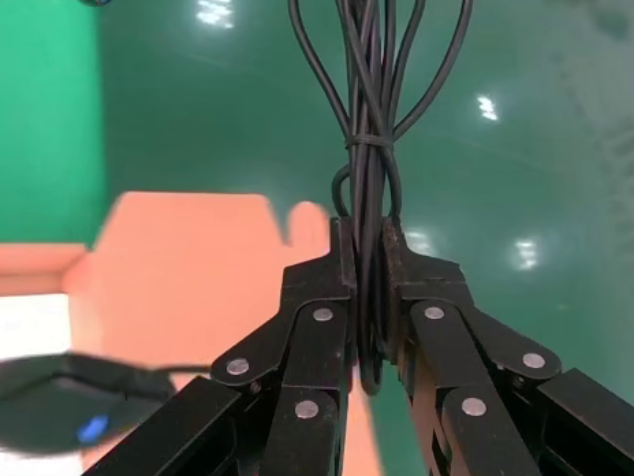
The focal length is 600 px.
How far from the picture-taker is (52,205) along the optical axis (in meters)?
0.51

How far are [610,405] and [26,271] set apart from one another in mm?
466

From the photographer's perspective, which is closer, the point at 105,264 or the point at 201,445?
the point at 201,445

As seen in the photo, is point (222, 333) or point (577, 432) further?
point (222, 333)

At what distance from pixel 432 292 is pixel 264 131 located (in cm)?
61.2

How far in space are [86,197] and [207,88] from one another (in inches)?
8.22

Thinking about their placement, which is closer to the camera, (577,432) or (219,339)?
(577,432)

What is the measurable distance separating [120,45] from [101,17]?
0.03 metres

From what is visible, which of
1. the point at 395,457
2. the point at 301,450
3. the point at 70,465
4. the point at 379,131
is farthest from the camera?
the point at 395,457

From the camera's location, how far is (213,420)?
8.8 cm

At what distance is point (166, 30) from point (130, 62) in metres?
0.07

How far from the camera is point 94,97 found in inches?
22.43

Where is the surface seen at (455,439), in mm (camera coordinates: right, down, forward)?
(19, 27, 81)

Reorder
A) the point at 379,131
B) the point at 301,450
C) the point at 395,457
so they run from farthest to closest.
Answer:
the point at 395,457 → the point at 379,131 → the point at 301,450

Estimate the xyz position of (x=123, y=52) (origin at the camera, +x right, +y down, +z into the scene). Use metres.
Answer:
(-0.197, -0.189, 0.608)

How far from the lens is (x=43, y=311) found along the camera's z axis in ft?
1.54

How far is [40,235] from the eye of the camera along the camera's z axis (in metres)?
0.49

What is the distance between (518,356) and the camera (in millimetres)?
101

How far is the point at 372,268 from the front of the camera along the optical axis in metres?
0.14

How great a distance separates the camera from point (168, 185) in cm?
59.4

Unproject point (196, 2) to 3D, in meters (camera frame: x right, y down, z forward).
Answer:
(-0.143, -0.280, 0.706)

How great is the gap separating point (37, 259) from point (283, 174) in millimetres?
316

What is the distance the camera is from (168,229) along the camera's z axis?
554 millimetres
